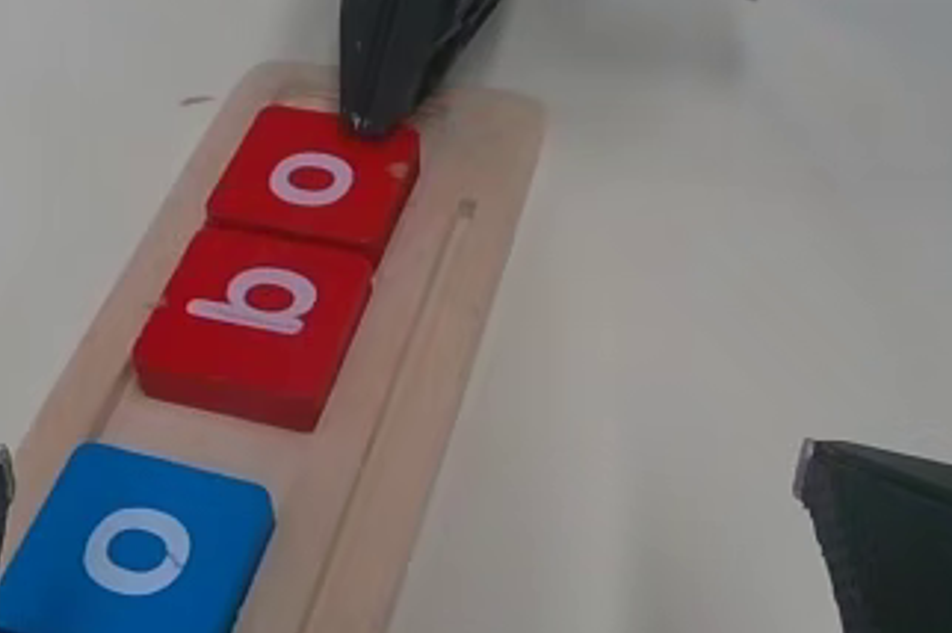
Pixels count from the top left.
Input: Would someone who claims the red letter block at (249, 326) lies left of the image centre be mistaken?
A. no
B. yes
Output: A.
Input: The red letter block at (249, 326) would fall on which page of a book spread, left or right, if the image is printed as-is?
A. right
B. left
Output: B.
